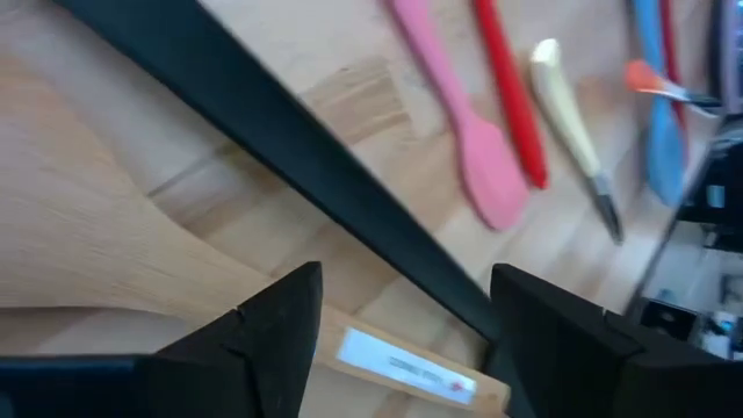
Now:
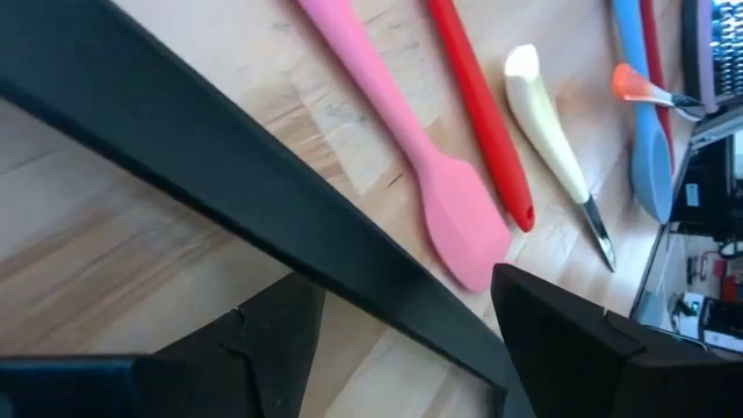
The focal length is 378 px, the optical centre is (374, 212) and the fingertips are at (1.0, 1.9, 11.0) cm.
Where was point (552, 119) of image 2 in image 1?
[568, 100]
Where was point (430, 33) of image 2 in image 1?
[476, 25]
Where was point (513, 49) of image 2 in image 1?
[540, 41]
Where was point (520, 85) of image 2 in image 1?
[542, 70]
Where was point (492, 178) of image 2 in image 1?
[516, 143]
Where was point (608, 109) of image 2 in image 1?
[625, 100]
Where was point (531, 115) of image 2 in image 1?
[550, 95]
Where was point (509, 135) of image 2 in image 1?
[531, 109]
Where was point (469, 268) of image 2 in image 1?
[496, 211]
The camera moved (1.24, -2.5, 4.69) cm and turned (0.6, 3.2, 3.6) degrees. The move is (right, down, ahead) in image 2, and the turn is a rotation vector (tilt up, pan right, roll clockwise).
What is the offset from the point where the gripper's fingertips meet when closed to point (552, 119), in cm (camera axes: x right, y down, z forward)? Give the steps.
Match in image 1: (568, 100)
Lens distortion: small
With the camera's turn undone = (568, 100) rotated by (-0.6, -3.2, -3.6) degrees = (535, 96)
Parallax in y = 96 - 119 = -23 px
Pixels from centre = 96 - 212 = -116 px
Depth = (focal length * move down - pixels from centre * move ahead) / parallax = (378 * (-2.5) - (-116) * 4.69) / (-23) = (-945 - (-544.04)) / (-23) = -400.96 / (-23) = 17.4 cm
Right of the camera = (x - centre x) * depth / focal length = (552 - 374) * 17.4 / 378 = 8.2 cm
Down from the camera = (y - centre y) * depth / focal length = (119 - 212) * 17.4 / 378 = -4.3 cm
From the fingertips = (right, down, depth) - fingertips = (8.2, -4.3, 17.4) - (1.0, 1.9, 11.0) = (7.2, -6.2, 6.4) cm
Is that point where the fingertips would close? no
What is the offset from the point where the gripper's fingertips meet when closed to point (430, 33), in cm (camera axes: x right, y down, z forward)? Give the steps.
Match in image 1: (476, 25)
Lens distortion: small
With the camera's turn undone = (476, 25) rotated by (-0.6, -3.2, -3.6) degrees = (442, 27)
Parallax in x = 442 - 430 = 12 px
Pixels from centre = 442 - 374 = 68 px
Depth = (focal length * move right - pixels from centre * move ahead) / parallax = (378 * 1.24 - 68 * 4.69) / 12 = (468.72 - 318.92) / 12 = 149.8 / 12 = 12.5 cm
Right of the camera = (x - centre x) * depth / focal length = (430 - 374) * 12.5 / 378 = 1.9 cm
Down from the camera = (y - centre y) * depth / focal length = (33 - 212) * 12.5 / 378 = -5.9 cm
From the fingertips = (right, down, depth) - fingertips = (1.9, -5.9, 12.5) - (1.0, 1.9, 11.0) = (0.9, -7.8, 1.5) cm
Is that point where the fingertips would close? no
